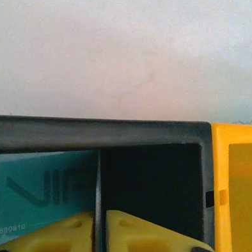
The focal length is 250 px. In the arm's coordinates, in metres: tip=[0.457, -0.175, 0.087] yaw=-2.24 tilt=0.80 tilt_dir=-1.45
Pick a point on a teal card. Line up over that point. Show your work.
Teal card: at (19, 210)
Going straight down, the gripper lands at: (45, 202)
Offset right in the picture: about -0.014 m
Offset up in the picture: about -0.002 m
Picture right, in the arm's axes = (cos(yaw), sin(yaw)) = (cos(-2.24), sin(-2.24)) = (-0.620, -0.784)
Picture up, in the arm's axes = (-sin(yaw), cos(yaw)) = (0.784, -0.620)
Move = offset right * picture right + offset up * picture up = -0.014 * (-0.620, -0.784) + (-0.002) * (0.784, -0.620) = (0.007, 0.012) m
New position = tip + move = (0.457, -0.175) + (0.007, 0.012) = (0.464, -0.163) m
Distance to move = sqrt(0.007^2 + 0.012^2) = 0.014 m
Already lined up (within 0.02 m)? 0.014 < 0.02, so yes
